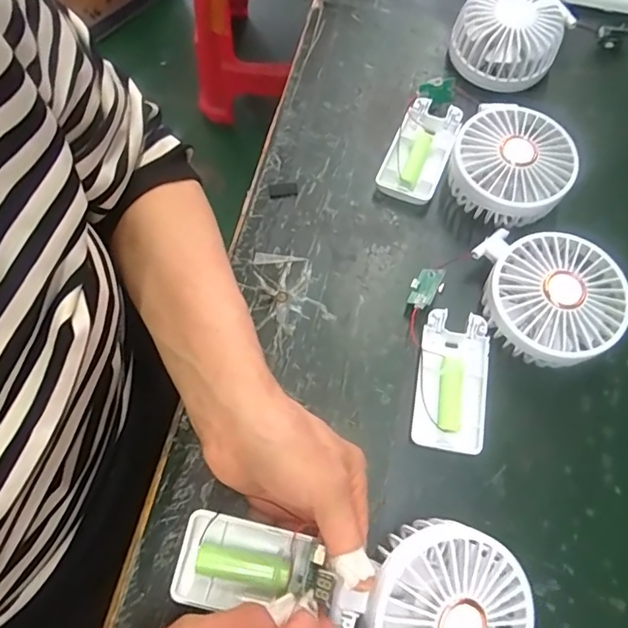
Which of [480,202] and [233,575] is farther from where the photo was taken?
[480,202]

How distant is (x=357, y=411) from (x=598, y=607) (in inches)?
7.11

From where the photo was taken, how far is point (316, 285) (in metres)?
0.385

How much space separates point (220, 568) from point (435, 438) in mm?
150

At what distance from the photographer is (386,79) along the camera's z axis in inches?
18.17

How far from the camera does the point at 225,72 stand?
3.959 feet

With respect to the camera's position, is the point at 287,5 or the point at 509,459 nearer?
the point at 509,459

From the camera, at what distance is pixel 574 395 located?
0.354 metres

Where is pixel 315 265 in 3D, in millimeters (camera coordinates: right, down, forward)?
(1, -36, 390)

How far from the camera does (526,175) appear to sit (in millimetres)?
375

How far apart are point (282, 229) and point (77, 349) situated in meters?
0.198

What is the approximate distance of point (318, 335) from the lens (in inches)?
14.61

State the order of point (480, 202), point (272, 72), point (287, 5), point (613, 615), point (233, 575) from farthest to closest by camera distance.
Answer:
point (287, 5), point (272, 72), point (480, 202), point (613, 615), point (233, 575)

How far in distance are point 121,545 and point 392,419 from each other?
0.689ft

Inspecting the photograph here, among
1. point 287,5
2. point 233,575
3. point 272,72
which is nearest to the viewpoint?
point 233,575

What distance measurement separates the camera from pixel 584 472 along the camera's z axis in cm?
33.6

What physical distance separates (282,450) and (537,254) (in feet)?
0.718

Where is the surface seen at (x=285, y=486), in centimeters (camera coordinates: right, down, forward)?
(-1.3, 8.2, 25.0)

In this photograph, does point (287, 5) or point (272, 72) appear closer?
point (272, 72)

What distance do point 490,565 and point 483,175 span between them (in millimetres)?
262

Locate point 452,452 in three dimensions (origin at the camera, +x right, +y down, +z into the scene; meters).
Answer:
(0.089, 0.089, 0.336)

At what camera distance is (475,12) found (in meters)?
0.439

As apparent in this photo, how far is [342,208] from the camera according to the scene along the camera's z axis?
408mm
